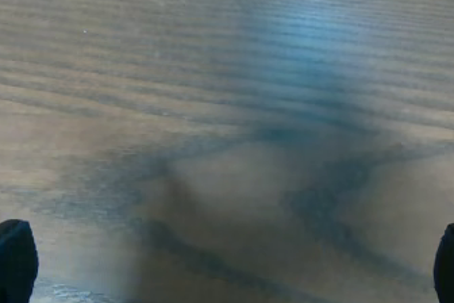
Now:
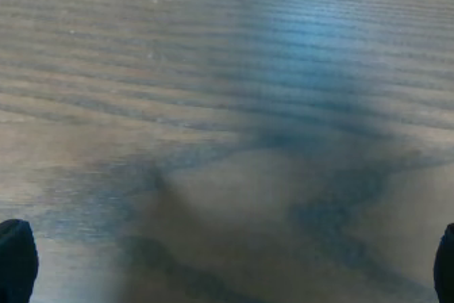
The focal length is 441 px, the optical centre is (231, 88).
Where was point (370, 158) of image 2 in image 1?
[358, 151]
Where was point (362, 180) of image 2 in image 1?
[350, 171]
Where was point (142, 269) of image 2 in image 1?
[149, 248]
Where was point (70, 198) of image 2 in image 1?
[84, 183]
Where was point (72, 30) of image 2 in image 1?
[85, 30]
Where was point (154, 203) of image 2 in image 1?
[160, 189]
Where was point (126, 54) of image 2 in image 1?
[135, 53]
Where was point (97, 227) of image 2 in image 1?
[109, 210]
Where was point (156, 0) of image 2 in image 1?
[162, 3]
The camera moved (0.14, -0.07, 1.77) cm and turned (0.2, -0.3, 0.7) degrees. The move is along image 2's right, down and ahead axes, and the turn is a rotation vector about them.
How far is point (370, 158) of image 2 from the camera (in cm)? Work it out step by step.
In image 1: (358, 151)
Lens distortion: small
Without the rotation = (358, 151) rotated by (-0.2, 0.3, -0.7) degrees = (361, 151)
Parallax in x = 361 - 370 = -9 px, too small to triangulate
Depth by eye: about 18.6 cm
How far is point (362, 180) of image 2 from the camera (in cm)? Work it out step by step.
In image 1: (350, 171)
Lens distortion: small
Without the rotation = (350, 171) rotated by (-0.2, 0.3, -0.7) degrees = (354, 171)
Parallax in y = 171 - 180 = -9 px, too small to triangulate
Depth by eye: about 18.2 cm
